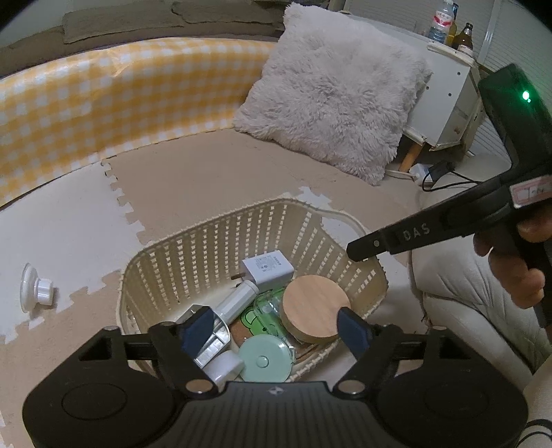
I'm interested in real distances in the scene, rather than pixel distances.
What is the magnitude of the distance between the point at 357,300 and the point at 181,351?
0.190 metres

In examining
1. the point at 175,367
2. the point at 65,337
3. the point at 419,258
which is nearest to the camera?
the point at 175,367

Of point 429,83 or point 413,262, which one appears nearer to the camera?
point 413,262

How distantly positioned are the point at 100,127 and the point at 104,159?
7.1 cm

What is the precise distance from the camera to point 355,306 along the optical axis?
0.772 ft

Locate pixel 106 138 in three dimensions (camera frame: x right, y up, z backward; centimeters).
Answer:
(-31.8, 21.2, -37.3)

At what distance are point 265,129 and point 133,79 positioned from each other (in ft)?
0.978

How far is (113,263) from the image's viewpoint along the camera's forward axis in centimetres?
26.6

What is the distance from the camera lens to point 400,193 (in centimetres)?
52.8

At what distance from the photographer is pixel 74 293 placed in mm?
226

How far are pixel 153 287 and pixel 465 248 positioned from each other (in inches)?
14.02

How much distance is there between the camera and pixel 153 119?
1.387 ft

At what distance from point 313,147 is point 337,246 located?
0.337 meters

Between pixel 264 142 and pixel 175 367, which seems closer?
pixel 175 367

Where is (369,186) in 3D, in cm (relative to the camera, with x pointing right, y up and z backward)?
(19.7, 13.6, -50.4)

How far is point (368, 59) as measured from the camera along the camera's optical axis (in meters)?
0.380

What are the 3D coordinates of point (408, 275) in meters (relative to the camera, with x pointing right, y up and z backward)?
(0.197, -0.036, -0.346)

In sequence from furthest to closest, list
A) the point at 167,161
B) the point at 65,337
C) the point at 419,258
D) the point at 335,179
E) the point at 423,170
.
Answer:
1. the point at 423,170
2. the point at 335,179
3. the point at 167,161
4. the point at 419,258
5. the point at 65,337

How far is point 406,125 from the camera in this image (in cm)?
52.7

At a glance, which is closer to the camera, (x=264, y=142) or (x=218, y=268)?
(x=218, y=268)

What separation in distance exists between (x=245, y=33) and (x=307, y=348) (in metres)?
1.918

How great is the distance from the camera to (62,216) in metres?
0.290

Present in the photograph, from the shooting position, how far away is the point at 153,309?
0.688ft
